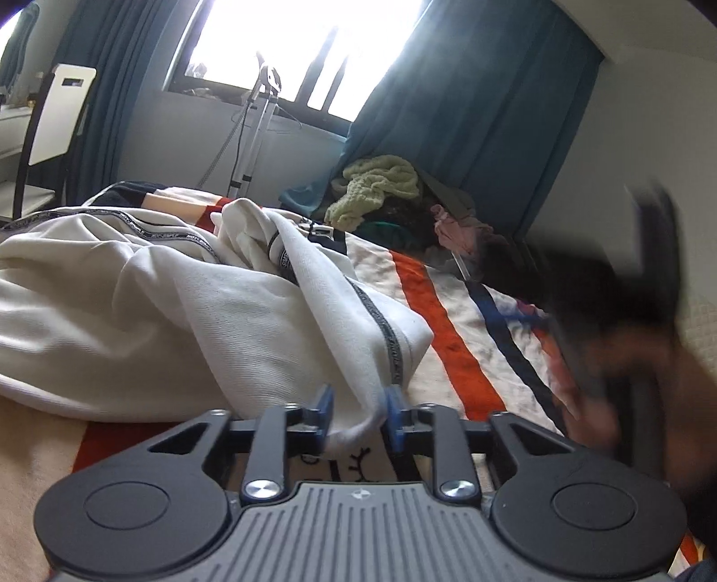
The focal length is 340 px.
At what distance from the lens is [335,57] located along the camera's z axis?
149.4cm

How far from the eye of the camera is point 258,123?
4.698ft

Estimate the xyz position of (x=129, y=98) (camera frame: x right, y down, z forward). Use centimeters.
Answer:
(-119.4, -109.9, 115.1)

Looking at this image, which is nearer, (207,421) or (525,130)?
(207,421)

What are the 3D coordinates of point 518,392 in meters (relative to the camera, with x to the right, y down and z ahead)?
(0.265, 0.137, 0.516)

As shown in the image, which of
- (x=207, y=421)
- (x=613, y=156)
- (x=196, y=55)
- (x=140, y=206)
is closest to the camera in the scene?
(x=207, y=421)

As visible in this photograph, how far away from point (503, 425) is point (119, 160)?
6.748 feet

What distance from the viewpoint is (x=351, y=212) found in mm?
1414

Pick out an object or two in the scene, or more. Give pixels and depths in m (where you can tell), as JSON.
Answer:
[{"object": "cream blanket", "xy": [466, 314], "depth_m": 0.710}, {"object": "rumpled white garment", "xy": [188, 314]}]

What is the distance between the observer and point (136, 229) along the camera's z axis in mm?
318

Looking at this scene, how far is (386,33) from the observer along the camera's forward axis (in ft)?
4.71

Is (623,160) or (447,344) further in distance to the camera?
(623,160)

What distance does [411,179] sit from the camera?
5.167ft

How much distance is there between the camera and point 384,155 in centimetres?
157.9

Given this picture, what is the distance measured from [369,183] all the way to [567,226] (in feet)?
4.50

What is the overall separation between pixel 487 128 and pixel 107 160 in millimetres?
2165

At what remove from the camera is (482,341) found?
0.64 m

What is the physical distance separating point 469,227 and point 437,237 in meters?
0.23
